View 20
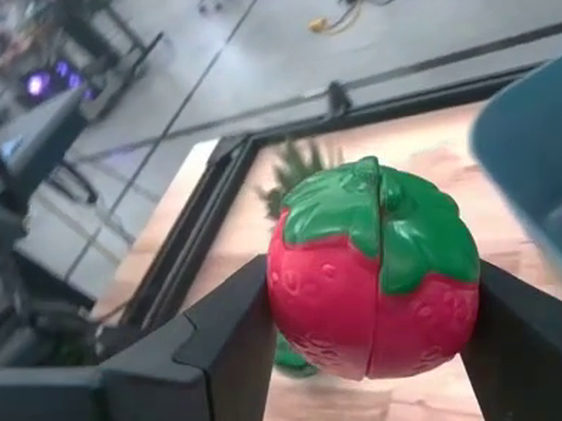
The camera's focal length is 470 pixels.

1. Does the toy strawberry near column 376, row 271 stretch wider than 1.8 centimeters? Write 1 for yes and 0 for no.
1
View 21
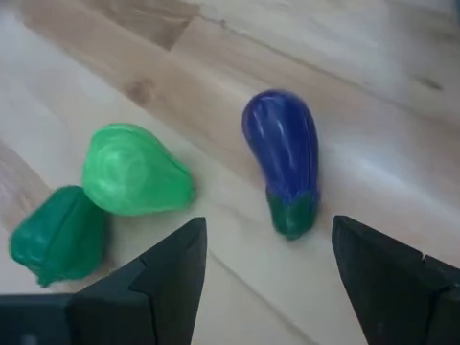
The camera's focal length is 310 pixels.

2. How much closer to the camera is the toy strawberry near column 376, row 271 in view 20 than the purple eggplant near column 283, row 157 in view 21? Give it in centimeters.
6.4 centimeters
